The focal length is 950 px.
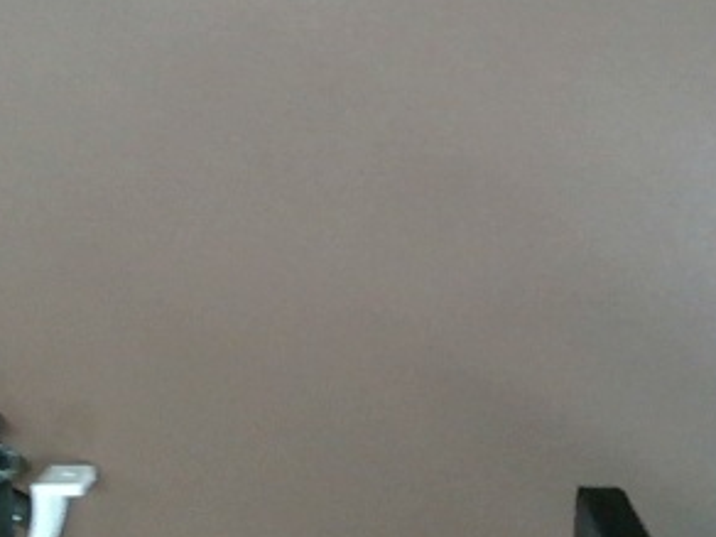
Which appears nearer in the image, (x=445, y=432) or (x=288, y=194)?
(x=288, y=194)

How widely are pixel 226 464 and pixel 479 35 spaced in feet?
0.913

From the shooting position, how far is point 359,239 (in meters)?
0.517

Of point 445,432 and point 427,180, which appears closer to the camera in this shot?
point 427,180

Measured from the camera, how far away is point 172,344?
0.536m

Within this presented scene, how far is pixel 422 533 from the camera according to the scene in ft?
1.842

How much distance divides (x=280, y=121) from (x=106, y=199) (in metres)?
0.105

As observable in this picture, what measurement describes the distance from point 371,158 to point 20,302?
0.696 ft

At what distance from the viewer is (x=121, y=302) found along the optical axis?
1.741 feet

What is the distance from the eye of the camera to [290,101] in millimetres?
499

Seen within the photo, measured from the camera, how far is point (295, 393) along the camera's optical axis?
54.1 centimetres

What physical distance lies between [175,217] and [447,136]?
154 millimetres

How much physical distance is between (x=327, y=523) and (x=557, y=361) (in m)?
0.162

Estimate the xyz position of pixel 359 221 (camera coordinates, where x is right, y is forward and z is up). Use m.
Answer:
(0.001, 0.515, 0.026)

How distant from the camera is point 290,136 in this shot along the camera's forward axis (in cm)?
50.4

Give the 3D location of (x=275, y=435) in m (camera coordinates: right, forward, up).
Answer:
(-0.047, 0.548, -0.093)

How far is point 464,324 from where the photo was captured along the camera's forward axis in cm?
52.8

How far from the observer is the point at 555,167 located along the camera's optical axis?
504 millimetres

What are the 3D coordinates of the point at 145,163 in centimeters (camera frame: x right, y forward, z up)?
(-11.4, 51.0, 5.7)

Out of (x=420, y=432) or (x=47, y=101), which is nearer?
(x=47, y=101)

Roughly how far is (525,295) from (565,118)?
98 millimetres
